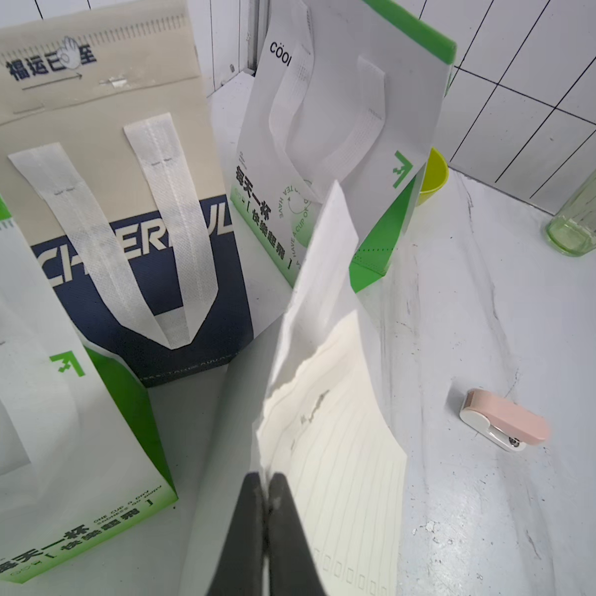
the pink-and-white stapler - width: 4.3 cm
distant one of the pink-and-white stapler, the white bag located at (347, 94): The pink-and-white stapler
